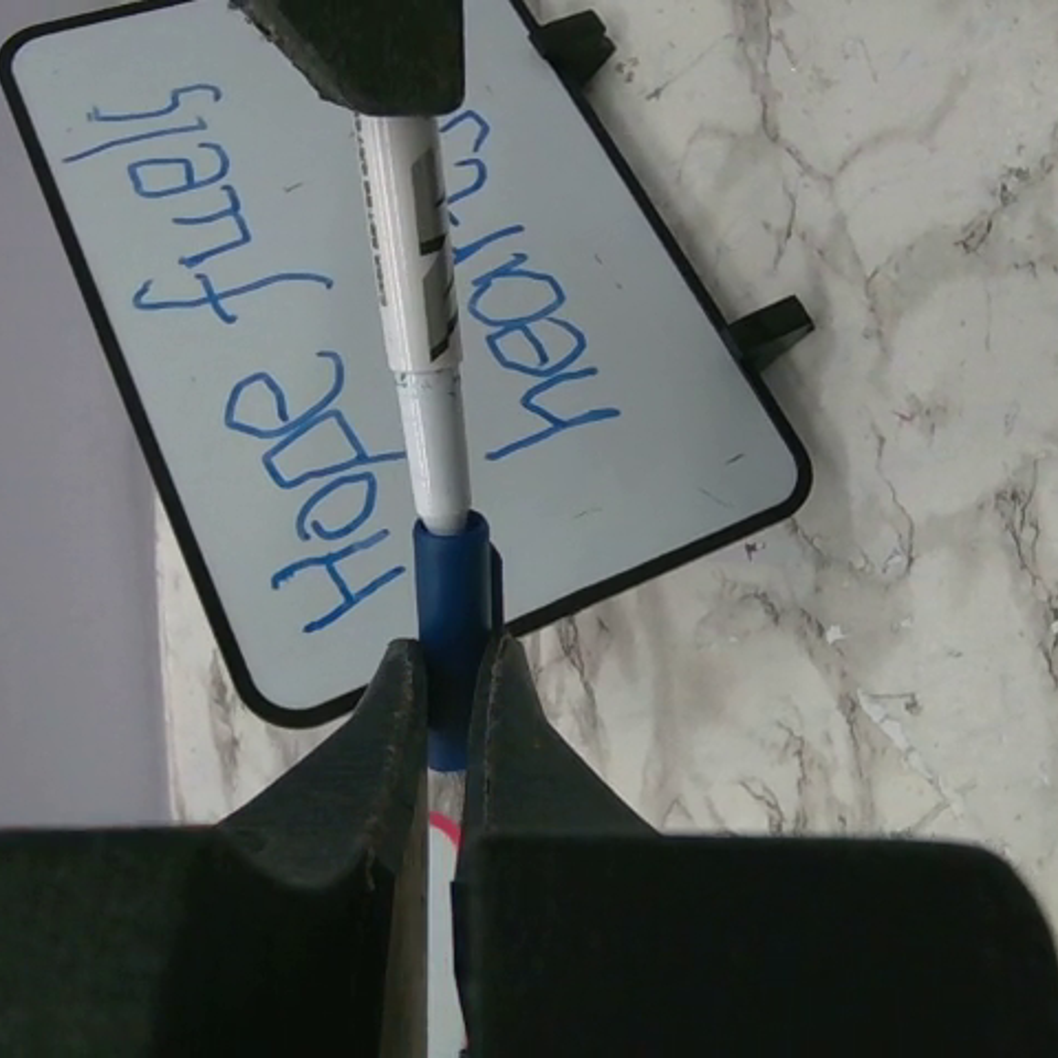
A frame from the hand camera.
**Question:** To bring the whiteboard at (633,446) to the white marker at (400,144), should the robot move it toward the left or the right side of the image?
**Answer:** left

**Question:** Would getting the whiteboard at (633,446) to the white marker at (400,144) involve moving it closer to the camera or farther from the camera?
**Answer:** closer

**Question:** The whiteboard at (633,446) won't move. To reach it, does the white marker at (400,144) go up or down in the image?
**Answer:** down

